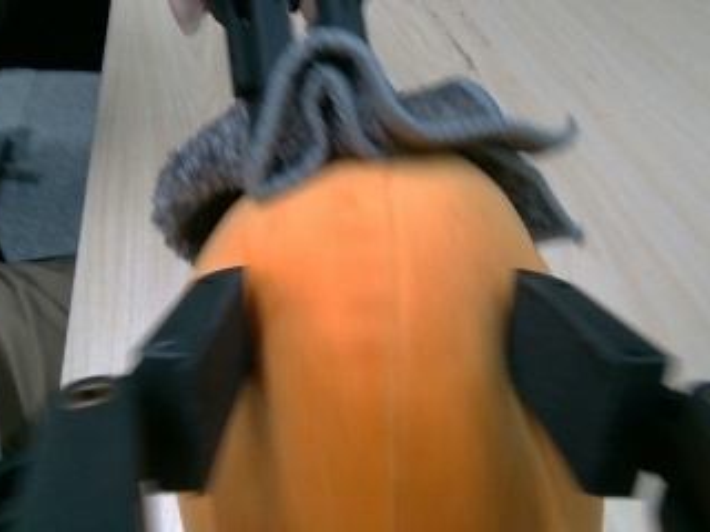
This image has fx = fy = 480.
<question>Let me know the depth of the spot at pixel <371, 389>.
[a] 80 mm [b] 21 mm [c] 41 mm</question>
<answer>[a] 80 mm</answer>
<question>Which of the two, the cloth at pixel <338, 100> or the spot at pixel <342, 260>, is further from the camera?
[a] the cloth at pixel <338, 100> [b] the spot at pixel <342, 260></question>
<answer>[a] the cloth at pixel <338, 100></answer>
<question>How far do you reckon the cloth at pixel <338, 100> is from the spot at pixel <371, 389>?
[a] 15 mm [b] 141 mm [c] 66 mm [d] 31 mm</question>
<answer>[c] 66 mm</answer>
<question>Estimate depth: the spot at pixel <160, 338>.
[a] 48 mm [b] 69 mm</question>
<answer>[b] 69 mm</answer>
<question>How far into the scene is the spot at pixel <469, 320>, counting from the camera?
[a] 86 mm [b] 38 mm [c] 57 mm</question>
<answer>[a] 86 mm</answer>
<question>Which is at a greater distance from the camera, the spot at pixel <529, 302> or the spot at pixel <145, 256>?
[a] the spot at pixel <529, 302> [b] the spot at pixel <145, 256></question>
<answer>[b] the spot at pixel <145, 256></answer>
<question>i need the depth for the spot at pixel <633, 437>
[a] 68 mm [b] 142 mm</question>
<answer>[a] 68 mm</answer>
<question>Distance, the spot at pixel <633, 437> to the spot at pixel <160, 338>?
[a] 37 mm [b] 68 mm [c] 20 mm [d] 11 mm</question>
<answer>[b] 68 mm</answer>
